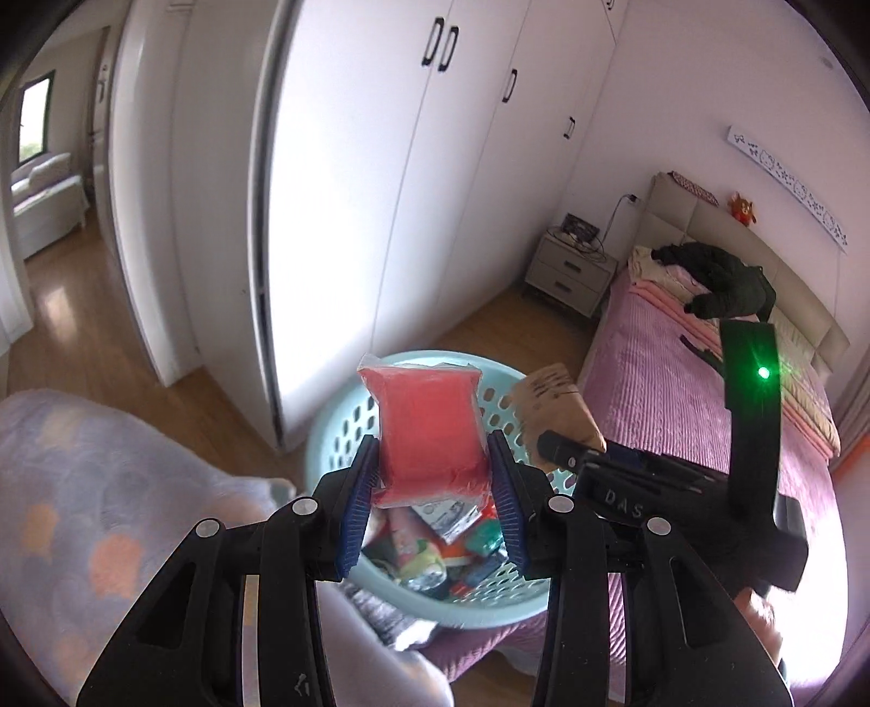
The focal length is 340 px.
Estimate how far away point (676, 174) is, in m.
1.332
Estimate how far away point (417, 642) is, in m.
0.345
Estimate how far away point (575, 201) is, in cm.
187.9
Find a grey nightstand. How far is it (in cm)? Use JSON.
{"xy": [578, 280], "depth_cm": 181.8}
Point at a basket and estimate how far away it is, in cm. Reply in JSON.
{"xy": [352, 401], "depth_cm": 28.7}
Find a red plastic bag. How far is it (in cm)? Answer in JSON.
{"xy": [433, 445], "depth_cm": 11.7}
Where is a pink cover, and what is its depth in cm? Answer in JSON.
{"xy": [651, 394], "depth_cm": 71.6}
